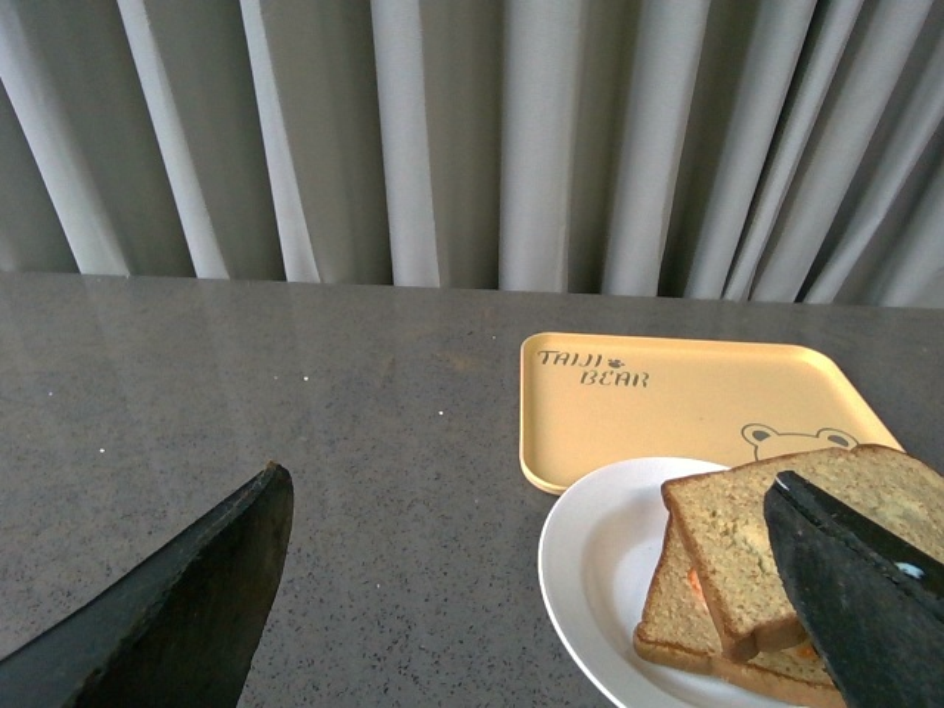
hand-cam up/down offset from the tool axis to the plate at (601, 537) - 0.219 metres down
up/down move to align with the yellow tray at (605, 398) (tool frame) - 0.224 metres down
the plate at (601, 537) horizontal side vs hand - right
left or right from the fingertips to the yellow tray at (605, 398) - right
